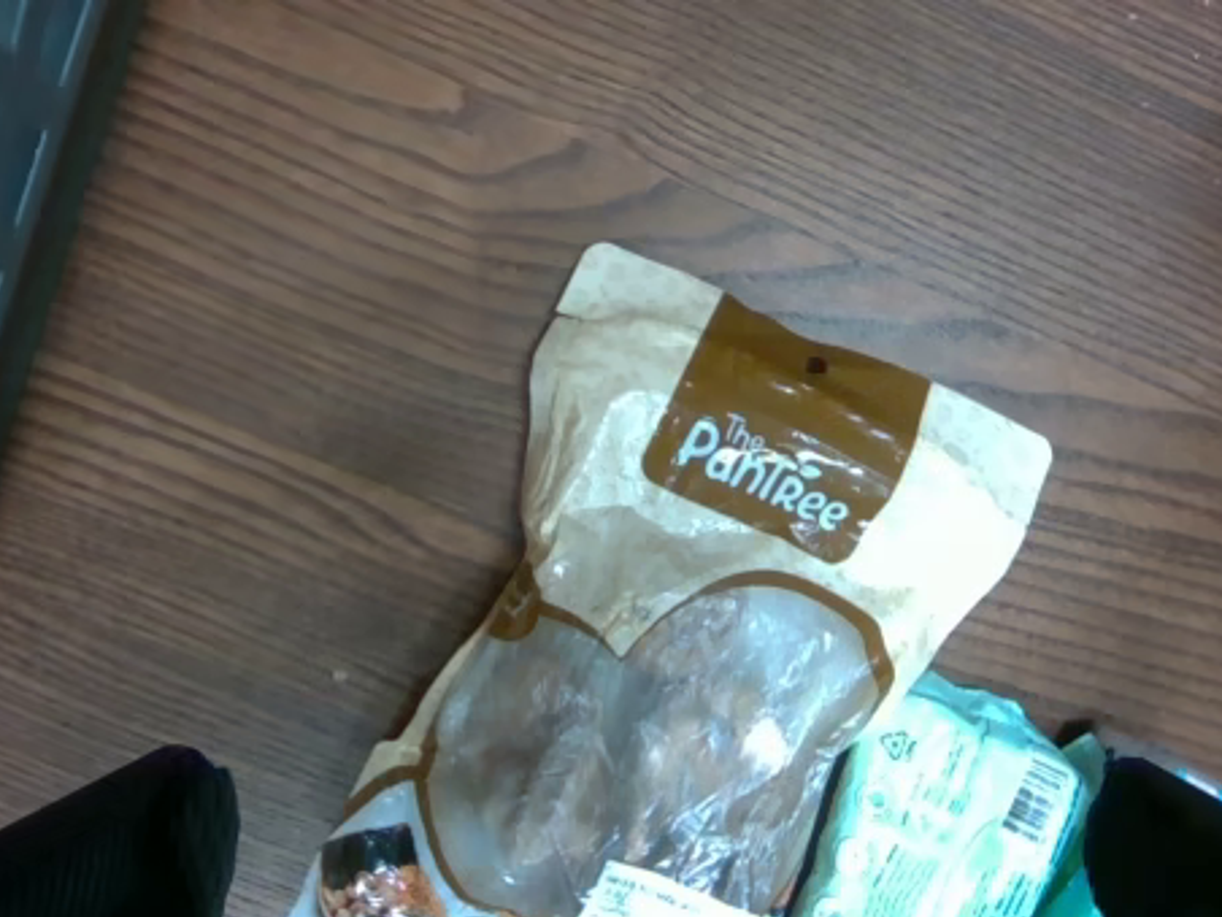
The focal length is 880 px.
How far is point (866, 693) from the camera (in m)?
0.260
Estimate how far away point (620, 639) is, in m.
0.239
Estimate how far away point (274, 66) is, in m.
0.263
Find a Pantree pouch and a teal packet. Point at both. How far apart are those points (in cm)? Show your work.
Pantree pouch: pixel (782, 499), depth ≈ 25.2 cm
Teal packet: pixel (955, 802), depth ≈ 27.0 cm
Gap across the image ≈ 10.9 cm
Depth gap = 27.0 - 25.2 = 1.8 cm
Straight-line distance = √(gap across the image² + depth gap²) = √(10.9² + 1.8²) = 11.0 cm
